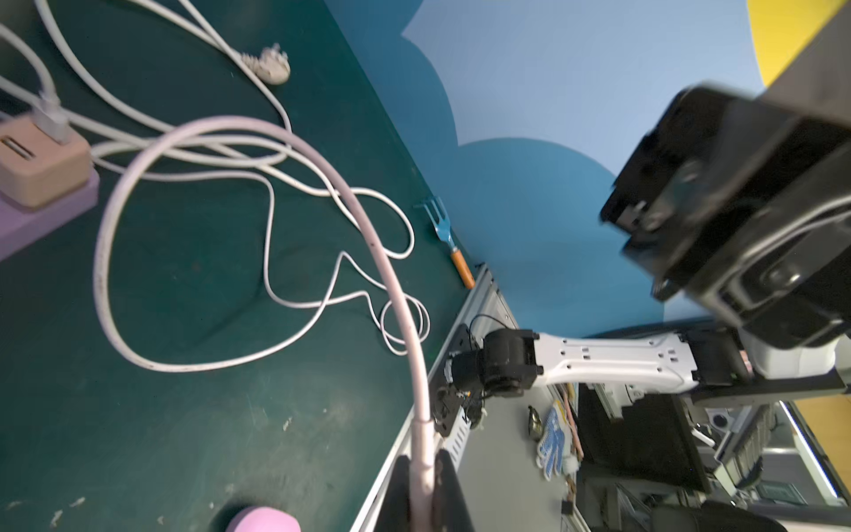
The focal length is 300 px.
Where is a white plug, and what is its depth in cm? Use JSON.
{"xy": [270, 65], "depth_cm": 36.9}
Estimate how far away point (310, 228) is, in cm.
37.3
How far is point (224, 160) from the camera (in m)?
0.30
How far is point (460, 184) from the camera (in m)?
0.64
